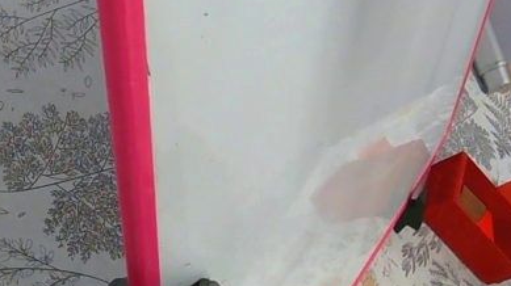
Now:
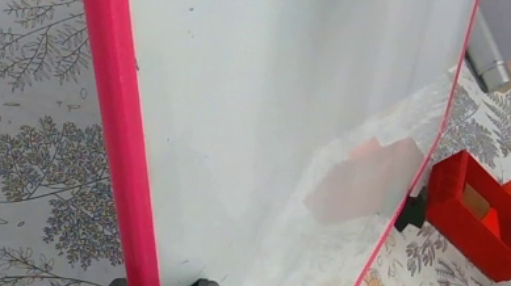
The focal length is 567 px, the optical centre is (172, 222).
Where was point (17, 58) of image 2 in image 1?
[22, 43]
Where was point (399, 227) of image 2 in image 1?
[397, 228]
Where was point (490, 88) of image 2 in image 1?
[490, 89]
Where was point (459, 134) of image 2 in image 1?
[457, 134]
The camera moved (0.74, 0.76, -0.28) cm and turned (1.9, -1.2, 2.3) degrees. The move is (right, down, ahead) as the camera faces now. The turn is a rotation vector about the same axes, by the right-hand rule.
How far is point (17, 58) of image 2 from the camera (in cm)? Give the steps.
Match in image 1: (22, 43)
Lens distortion: small
Corrected for the turn = (22, 43) rotated by (-1.9, 1.2, -2.3) degrees = (29, 70)
Parallax in x = 29 − 17 = 12 px
Pixels from centre = 29 − 172 = -143 px
Depth = (focal length × move right − pixels from centre × move ahead) ÷ parallax = (567 × 0.74 − (-143) × (-0.28)) ÷ 12 = (419.58 − 40.04) ÷ 12 = 379.54 ÷ 12 = 31.6 cm
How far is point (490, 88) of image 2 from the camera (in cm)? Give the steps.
Match in image 1: (490, 89)
Lens distortion: small
Corrected for the turn = (490, 89) rotated by (-1.9, 1.2, -2.3) degrees = (498, 94)
Parallax in x = 498 − 490 = 8 px, too small to triangulate
Estimated depth ≈ 62.5 cm
